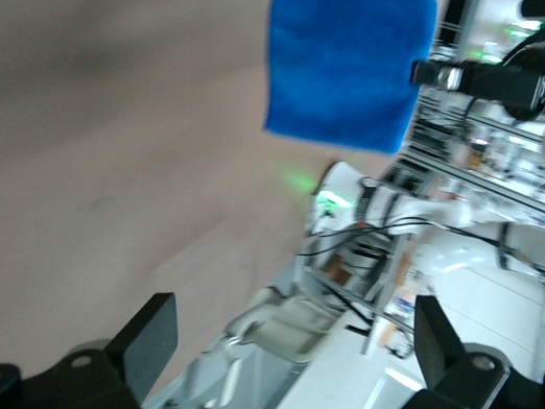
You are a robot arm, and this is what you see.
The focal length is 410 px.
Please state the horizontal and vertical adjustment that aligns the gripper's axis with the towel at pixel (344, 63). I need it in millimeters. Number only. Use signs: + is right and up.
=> 32, 141
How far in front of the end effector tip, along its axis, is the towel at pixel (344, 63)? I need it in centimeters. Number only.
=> 23.6
